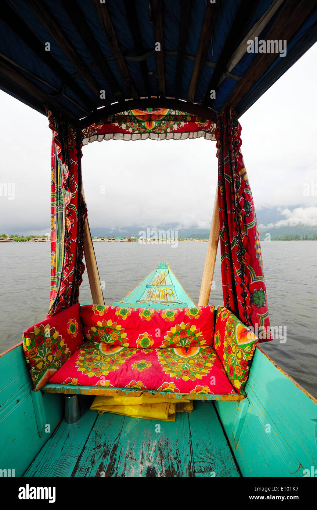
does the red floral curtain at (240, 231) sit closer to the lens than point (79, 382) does no
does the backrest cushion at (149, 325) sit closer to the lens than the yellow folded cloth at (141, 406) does no
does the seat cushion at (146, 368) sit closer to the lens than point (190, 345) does yes
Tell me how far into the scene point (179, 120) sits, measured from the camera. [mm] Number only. 1964
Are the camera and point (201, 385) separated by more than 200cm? no
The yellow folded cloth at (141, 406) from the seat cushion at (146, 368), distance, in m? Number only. 0.237
